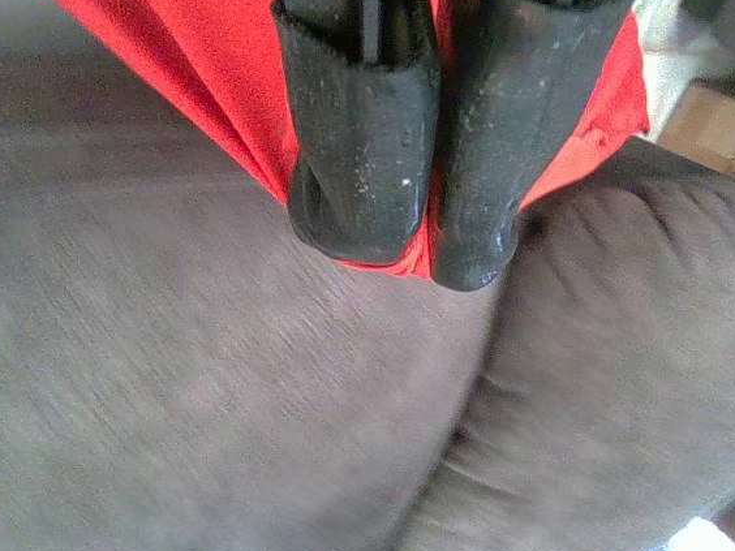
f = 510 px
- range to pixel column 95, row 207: 21.5 cm
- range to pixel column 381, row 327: 27.9 cm
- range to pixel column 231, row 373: 24.3 cm
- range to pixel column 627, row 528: 40.4 cm
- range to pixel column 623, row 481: 35.8 cm
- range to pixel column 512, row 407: 37.5 cm
